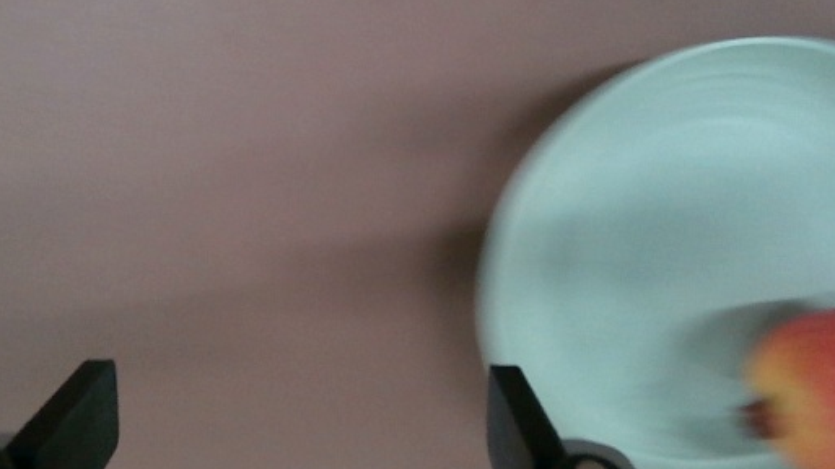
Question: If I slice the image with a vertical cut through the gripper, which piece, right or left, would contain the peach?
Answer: Right

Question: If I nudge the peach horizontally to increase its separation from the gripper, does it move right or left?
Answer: Right

